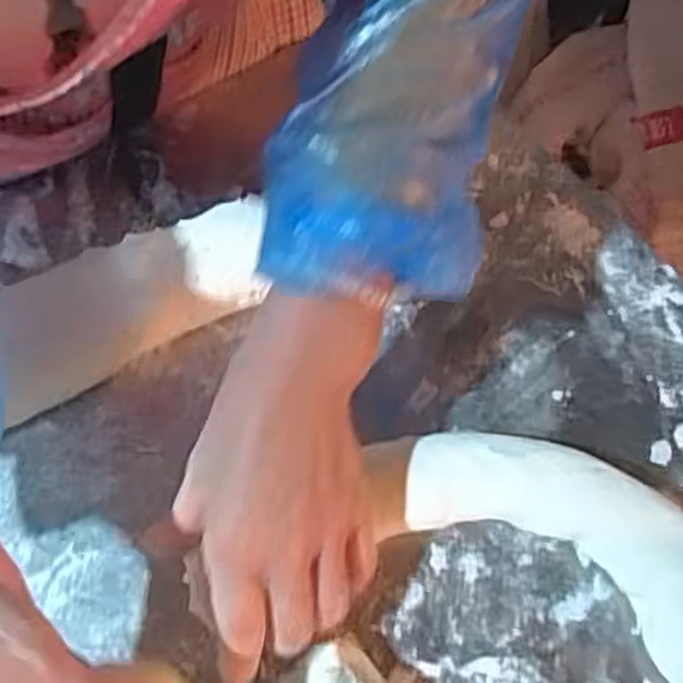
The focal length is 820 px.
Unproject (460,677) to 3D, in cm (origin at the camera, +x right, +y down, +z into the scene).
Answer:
(6.1, 16.6, 42.9)

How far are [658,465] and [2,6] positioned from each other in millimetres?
404

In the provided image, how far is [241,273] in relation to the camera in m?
0.485

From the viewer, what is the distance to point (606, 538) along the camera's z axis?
0.434 meters

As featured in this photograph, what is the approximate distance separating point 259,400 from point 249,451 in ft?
0.074

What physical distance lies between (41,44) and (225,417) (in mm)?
179

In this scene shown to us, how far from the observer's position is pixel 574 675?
1.407 ft

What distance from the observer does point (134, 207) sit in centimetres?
53.7

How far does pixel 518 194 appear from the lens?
54.8 centimetres

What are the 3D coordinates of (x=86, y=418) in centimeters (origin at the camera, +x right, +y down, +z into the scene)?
(-14.4, 4.1, 48.1)

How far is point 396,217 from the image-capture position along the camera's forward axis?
0.345m

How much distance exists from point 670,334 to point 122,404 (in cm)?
33.4

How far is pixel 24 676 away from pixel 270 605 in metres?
0.109

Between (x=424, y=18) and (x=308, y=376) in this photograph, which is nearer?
(x=424, y=18)

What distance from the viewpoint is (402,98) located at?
1.112ft

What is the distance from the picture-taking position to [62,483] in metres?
0.467

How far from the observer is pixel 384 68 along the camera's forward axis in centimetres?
33.5

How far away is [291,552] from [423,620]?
4.16 inches

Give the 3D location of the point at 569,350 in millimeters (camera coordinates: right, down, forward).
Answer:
(141, 3, 499)
